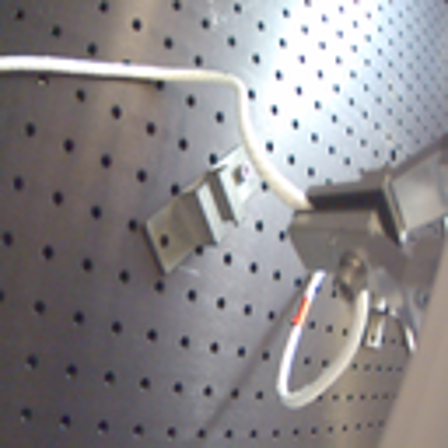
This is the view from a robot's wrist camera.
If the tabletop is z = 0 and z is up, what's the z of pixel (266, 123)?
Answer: 0.0 centimetres.
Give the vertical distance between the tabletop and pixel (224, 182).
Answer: 2.9 centimetres.
